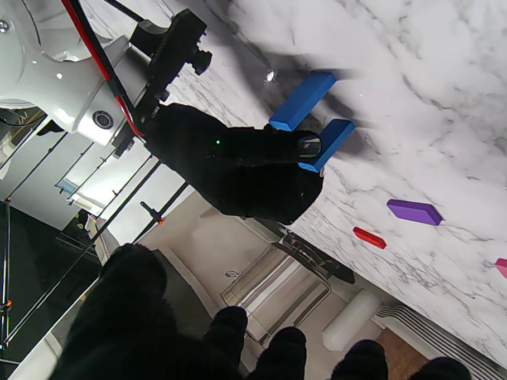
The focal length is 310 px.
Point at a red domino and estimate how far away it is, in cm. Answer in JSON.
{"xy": [372, 238], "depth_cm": 39.3}
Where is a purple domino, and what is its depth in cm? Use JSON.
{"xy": [411, 210], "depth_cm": 25.1}
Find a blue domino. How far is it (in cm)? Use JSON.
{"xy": [315, 85], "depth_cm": 18.8}
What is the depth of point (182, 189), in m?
1.198
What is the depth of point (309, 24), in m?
0.165
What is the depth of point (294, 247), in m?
0.917
